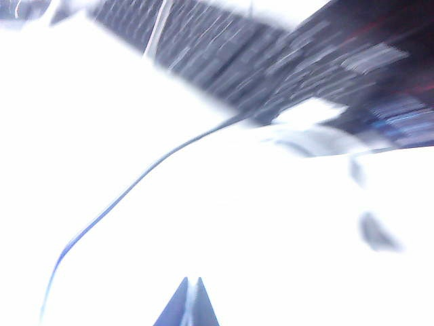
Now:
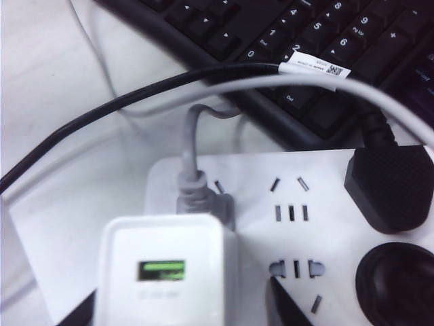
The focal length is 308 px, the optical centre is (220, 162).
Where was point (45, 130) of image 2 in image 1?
[143, 165]
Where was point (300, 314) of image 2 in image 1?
on the gripper
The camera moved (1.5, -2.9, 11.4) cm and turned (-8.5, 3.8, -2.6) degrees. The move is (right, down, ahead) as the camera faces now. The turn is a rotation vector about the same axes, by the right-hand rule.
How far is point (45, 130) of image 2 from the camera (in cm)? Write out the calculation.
Match in image 1: (143, 165)
Lens distortion: small
Without the rotation = (143, 165) rotated by (8.5, -3.8, 2.6) degrees = (121, 115)
Disparity in x = 121 - 45 = 76 px
Pixels from centre = 121 - 220 = -99 px
Depth = (focal length * move right - pixels from centre * move ahead) / disparity = (308 * 1.5 - (-99) * 11.4) / 76 = (462 - (-1128.6)) / 76 = 1590.6 / 76 = 20.9 cm
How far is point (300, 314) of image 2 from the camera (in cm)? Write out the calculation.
Match in image 1: it moves with the camera, so can't triangulate
Estimated depth ~ 8.1 cm
